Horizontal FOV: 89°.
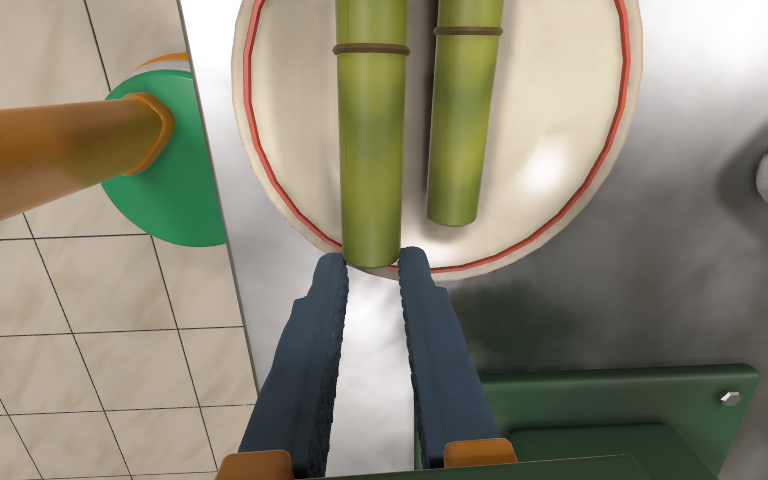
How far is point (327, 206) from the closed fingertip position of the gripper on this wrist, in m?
0.04

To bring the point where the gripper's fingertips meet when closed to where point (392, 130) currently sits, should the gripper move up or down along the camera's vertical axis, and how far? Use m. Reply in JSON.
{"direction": "up", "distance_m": 0.050}

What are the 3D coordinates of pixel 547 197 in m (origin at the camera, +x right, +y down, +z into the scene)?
(0.078, -0.020, 0.186)

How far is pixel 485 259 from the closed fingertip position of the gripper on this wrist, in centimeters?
6.0

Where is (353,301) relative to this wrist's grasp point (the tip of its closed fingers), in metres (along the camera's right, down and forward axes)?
(-0.013, 0.023, 0.054)

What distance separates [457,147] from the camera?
158 mm

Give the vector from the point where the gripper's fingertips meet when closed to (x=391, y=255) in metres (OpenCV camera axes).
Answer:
(0.008, -0.006, -0.015)

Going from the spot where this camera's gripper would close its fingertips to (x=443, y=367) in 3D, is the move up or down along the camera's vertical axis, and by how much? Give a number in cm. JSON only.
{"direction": "down", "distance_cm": 1.8}

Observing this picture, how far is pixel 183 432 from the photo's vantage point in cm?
130.4

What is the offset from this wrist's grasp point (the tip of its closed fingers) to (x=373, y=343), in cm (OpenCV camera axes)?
(-0.2, 5.0, 6.5)

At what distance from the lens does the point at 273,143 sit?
173 mm

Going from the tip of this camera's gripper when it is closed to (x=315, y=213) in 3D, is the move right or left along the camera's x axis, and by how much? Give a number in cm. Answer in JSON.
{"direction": "left", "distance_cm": 2.8}

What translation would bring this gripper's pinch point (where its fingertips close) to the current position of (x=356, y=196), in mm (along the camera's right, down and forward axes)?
(-5, -28, -26)

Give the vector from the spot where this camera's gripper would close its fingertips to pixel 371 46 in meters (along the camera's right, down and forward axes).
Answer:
(0.001, -0.072, -0.046)

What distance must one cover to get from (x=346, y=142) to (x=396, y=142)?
0.058ft

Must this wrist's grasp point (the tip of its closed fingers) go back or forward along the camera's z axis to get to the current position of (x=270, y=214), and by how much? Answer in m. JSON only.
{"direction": "forward", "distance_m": 0.033}

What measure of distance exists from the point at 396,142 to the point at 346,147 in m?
0.02

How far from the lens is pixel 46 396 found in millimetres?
1232

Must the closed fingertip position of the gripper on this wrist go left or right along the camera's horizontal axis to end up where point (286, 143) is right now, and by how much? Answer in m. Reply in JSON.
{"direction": "left", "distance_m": 0.039}

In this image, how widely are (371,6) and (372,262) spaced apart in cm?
8.5
